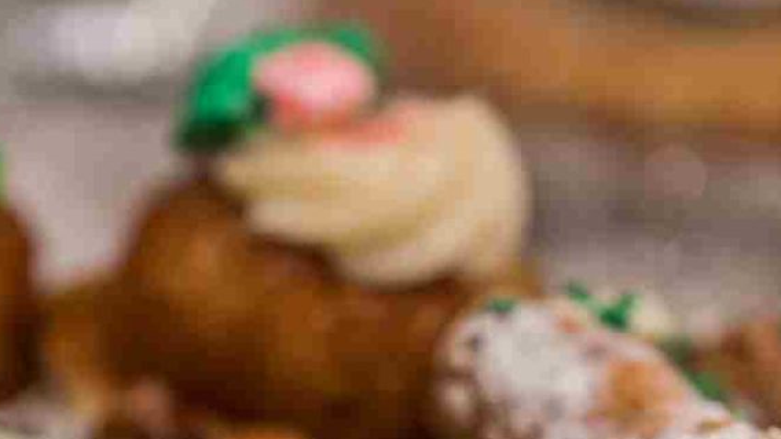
> How far is the piped cream swirl near column 392, row 193 located from the spot at pixel column 393, row 369?
23 mm.
> What's the as-the-crow-flies distance from the spot at pixel column 744, row 13 to the spot at pixel column 612, row 256?
58 mm.
> Say the depth of the piped cream swirl near column 392, row 193.
382 mm.
> Give the range difference of the spot at pixel column 744, row 13 relative to the spot at pixel column 393, row 369.
144 mm.
